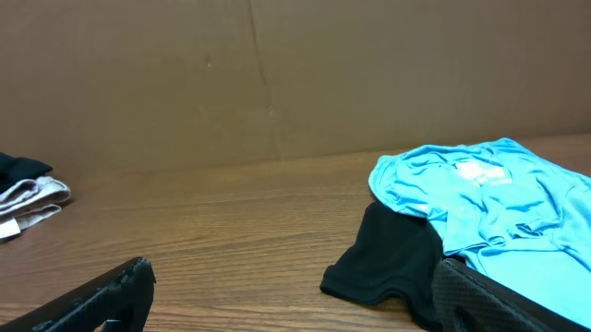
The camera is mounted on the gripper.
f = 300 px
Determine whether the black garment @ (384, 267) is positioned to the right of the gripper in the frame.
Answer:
yes
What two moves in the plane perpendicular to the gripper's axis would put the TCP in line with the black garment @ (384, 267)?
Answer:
right: 10.1 centimetres, down: 17.1 centimetres
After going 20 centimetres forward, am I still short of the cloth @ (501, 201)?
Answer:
yes
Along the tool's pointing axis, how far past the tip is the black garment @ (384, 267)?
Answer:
18.3 centimetres
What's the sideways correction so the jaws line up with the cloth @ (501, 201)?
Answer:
right: 25.2 centimetres
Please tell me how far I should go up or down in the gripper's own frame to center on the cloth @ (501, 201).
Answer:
down: 11.9 centimetres
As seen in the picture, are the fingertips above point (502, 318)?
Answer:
yes
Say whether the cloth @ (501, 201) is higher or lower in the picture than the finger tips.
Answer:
higher
